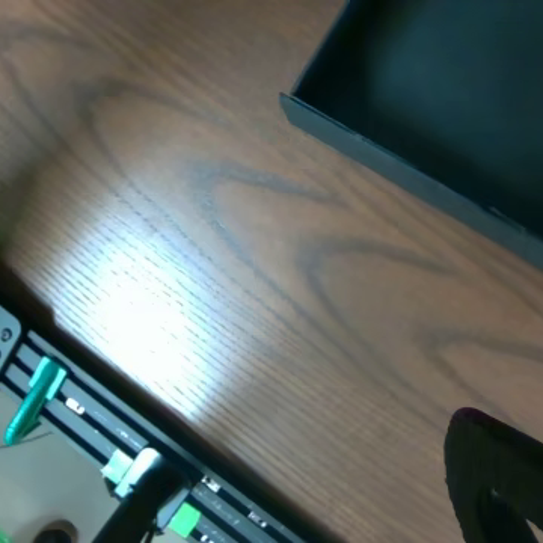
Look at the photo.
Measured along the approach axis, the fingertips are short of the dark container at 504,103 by 247 millimetres.
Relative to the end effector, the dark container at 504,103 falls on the right.
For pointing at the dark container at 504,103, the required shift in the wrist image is up.
